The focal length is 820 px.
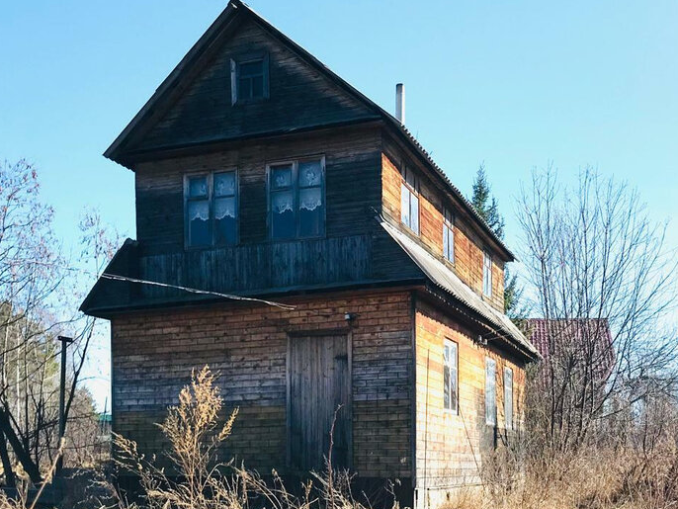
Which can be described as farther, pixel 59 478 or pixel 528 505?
pixel 59 478

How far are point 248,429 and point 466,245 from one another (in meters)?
9.02

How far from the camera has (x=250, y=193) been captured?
15890mm

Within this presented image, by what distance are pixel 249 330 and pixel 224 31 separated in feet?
19.7

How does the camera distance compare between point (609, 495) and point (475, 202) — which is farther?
point (475, 202)

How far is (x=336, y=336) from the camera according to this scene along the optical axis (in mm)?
14664

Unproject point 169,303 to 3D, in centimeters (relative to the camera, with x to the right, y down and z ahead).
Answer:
(-317, 93, 1555)

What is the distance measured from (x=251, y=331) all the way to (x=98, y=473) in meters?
3.64

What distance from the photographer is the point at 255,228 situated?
15.7 meters

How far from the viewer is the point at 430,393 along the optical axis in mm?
14337

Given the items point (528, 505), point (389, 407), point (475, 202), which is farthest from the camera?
point (475, 202)

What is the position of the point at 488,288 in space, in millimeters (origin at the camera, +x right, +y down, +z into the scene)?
(4422, 990, 24056)

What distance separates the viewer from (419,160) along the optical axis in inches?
660

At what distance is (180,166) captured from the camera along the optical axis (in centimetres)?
1664

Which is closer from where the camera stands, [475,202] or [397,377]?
[397,377]

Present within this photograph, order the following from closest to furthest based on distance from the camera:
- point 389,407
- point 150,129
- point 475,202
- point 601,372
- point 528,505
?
point 528,505 → point 389,407 → point 150,129 → point 601,372 → point 475,202

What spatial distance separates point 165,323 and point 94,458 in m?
7.49

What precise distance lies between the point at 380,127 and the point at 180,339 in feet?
18.0

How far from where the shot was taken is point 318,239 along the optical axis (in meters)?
15.0

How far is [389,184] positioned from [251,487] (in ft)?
19.7

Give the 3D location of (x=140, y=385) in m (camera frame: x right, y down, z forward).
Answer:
(-3.80, 2.53, 15.94)

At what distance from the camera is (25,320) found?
29780 mm

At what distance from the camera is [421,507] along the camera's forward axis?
44.7 ft
